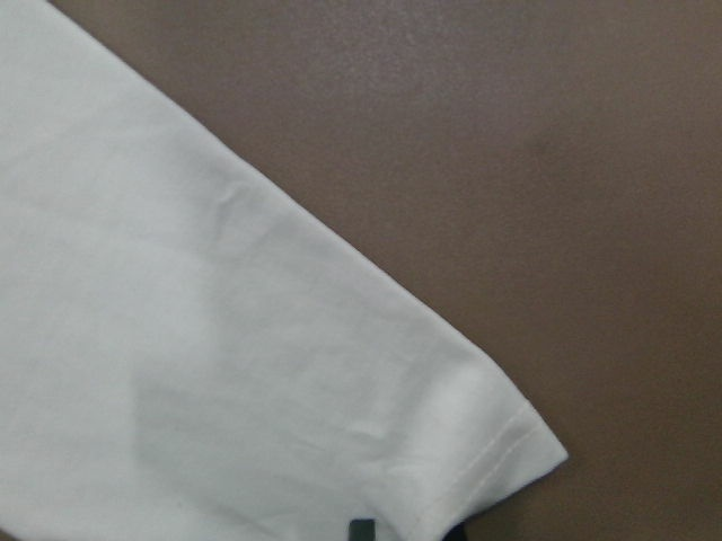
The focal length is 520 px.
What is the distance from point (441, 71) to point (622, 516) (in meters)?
0.14

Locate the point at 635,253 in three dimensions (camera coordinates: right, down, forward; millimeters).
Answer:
(77, -4, 147)

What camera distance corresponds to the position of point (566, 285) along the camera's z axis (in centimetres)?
14.7

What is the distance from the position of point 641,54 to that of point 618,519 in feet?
0.43

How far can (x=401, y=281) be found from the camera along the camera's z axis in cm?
14.7

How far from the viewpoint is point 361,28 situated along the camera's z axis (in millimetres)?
144

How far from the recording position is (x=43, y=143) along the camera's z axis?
144 millimetres

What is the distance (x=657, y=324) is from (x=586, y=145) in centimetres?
5.4

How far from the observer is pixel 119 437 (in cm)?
14.7

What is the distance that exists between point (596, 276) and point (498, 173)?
0.04m

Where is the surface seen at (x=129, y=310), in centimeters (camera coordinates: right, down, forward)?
(-6.5, 1.2, 14.6)

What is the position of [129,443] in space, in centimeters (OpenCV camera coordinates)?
(-6.6, 4.9, 14.7)

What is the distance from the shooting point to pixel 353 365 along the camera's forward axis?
5.76 inches

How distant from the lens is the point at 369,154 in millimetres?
146

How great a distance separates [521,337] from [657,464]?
54mm

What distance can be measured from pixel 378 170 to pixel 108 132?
0.247 feet

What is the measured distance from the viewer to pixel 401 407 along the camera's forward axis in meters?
0.14

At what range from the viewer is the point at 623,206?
146mm
